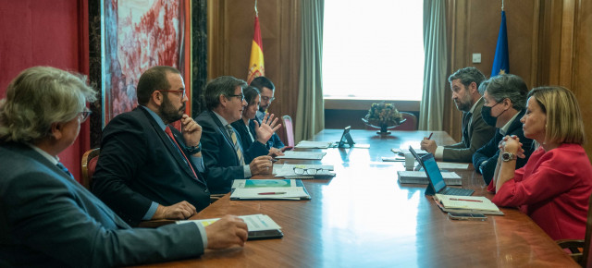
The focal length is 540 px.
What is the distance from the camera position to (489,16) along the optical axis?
688 cm

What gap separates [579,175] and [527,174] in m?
0.29

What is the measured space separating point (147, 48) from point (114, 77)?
76 centimetres

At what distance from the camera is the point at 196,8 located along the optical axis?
20.3 feet

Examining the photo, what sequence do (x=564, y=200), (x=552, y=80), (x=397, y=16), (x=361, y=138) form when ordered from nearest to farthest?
(x=564, y=200) → (x=361, y=138) → (x=552, y=80) → (x=397, y=16)

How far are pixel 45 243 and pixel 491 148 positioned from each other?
2.76 meters

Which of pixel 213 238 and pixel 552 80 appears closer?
pixel 213 238

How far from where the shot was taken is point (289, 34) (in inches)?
287

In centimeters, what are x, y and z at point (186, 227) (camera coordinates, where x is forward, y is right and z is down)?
(143, -29, 25)

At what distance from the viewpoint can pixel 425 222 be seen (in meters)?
1.87

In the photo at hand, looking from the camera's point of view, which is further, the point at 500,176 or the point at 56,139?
the point at 500,176

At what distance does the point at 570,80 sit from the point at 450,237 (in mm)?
4931

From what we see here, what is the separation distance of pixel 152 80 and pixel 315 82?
503 cm

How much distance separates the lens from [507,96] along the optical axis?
10.4ft

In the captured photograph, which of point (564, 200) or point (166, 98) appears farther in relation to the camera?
point (166, 98)

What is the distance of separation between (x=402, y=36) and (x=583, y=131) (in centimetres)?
541

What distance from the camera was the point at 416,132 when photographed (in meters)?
6.02

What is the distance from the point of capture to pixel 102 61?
371 cm

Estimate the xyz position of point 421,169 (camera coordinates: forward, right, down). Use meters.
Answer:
(3.06, 0.71, 0.20)

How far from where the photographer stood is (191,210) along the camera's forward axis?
2.34m

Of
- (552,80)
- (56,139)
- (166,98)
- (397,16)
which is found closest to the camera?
(56,139)

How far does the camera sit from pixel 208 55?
22.4ft

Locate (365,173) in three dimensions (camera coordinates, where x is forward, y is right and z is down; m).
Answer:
(2.98, 0.39, 0.22)
